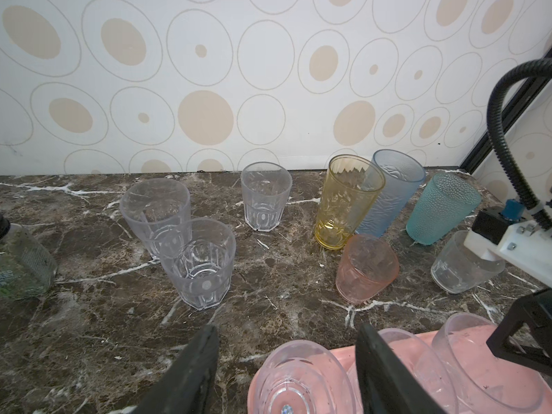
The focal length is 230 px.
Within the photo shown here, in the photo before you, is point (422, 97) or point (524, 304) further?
point (422, 97)

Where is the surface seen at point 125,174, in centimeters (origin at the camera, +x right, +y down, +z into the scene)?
(-30.0, -6.2, 47.7)

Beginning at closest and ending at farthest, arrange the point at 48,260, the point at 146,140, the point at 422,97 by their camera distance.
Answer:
the point at 48,260, the point at 146,140, the point at 422,97

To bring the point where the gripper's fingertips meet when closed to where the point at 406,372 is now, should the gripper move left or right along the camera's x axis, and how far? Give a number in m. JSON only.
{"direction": "right", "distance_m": 0.036}

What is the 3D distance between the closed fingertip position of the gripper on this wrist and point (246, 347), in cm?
23.0

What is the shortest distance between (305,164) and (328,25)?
27.3 cm

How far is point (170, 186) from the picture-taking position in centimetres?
35.1

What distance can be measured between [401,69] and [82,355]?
678 millimetres

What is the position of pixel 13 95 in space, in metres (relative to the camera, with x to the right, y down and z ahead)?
(-0.415, -0.165, 0.385)

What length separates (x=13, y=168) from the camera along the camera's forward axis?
0.455 m

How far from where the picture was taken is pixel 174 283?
0.919ft

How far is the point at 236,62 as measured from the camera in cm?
41.5

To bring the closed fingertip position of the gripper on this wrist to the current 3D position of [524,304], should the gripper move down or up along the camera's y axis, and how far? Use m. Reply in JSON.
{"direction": "down", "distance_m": 0.026}

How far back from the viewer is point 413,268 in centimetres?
40.0

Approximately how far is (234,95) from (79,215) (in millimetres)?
330

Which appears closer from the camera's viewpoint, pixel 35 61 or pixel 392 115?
pixel 35 61

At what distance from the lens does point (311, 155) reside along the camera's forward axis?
0.582 metres

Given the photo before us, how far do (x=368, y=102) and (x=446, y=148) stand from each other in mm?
324

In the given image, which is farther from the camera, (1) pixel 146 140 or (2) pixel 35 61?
(1) pixel 146 140

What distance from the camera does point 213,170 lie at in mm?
545

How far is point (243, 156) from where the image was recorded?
1.784ft

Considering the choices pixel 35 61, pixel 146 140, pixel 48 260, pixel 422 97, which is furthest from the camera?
pixel 422 97

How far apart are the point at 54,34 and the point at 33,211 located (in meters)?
0.253

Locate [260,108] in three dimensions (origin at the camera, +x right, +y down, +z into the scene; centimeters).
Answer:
(-3.1, -19.0, 48.0)

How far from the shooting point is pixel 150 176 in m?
0.481

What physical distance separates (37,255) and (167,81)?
30.3 cm

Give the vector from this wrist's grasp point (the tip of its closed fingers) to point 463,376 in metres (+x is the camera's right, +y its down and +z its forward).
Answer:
(0.170, 0.095, 0.112)
